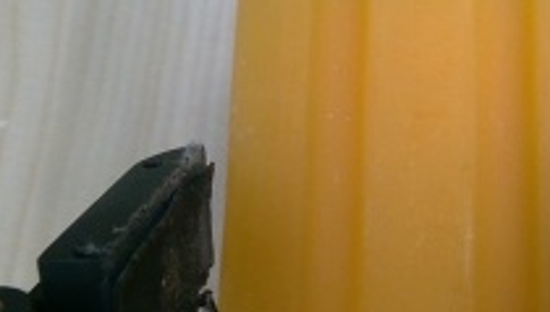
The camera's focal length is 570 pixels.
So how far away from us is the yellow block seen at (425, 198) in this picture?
~0.099 m
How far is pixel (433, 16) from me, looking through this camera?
~0.103 m
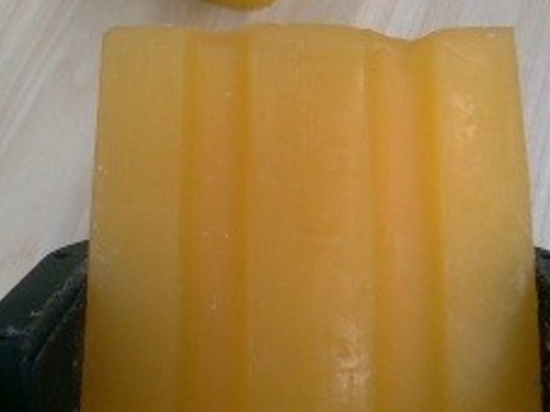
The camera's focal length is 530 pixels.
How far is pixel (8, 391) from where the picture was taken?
~0.063 m
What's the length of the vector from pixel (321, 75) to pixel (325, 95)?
~0.003 m
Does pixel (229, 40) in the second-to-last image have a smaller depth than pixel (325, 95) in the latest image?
no
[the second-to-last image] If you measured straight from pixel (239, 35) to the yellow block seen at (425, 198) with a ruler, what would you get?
~0.048 m
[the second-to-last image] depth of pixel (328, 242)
~0.103 m
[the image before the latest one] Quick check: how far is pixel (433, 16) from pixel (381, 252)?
~0.045 m
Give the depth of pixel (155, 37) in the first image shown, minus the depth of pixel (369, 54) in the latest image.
0.126 m
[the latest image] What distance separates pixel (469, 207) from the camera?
~0.083 m
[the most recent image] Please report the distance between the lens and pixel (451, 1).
~0.195 m
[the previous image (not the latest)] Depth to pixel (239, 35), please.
~0.112 m
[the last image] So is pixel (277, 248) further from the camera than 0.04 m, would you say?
yes
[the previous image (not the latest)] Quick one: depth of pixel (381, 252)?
~0.100 m
